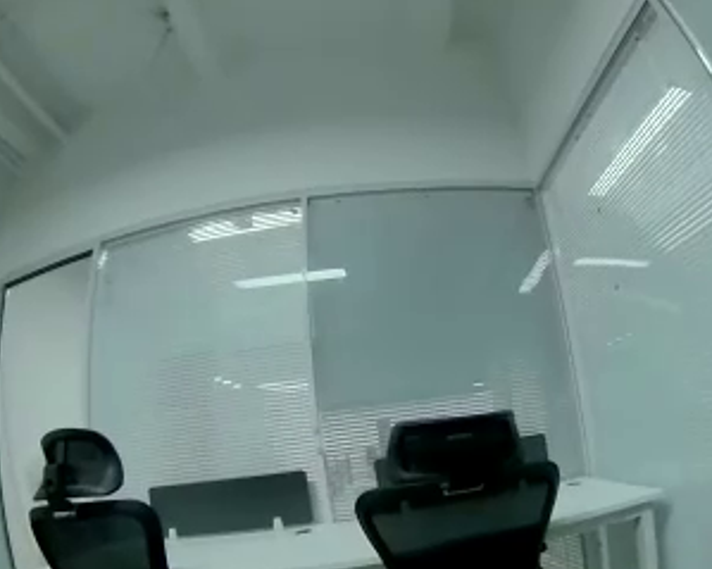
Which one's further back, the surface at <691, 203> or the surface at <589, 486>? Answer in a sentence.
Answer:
Comparing the surface at <589, 486> and the surface at <691, 203>, the more distant object is the surface at <589, 486>.
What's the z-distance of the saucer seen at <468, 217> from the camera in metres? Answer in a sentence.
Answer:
This image doesn't seem to have a saucer in it.
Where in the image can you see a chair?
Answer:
<456, 496>
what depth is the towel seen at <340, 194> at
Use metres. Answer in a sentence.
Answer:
I can't tell, because I don't see any towel.
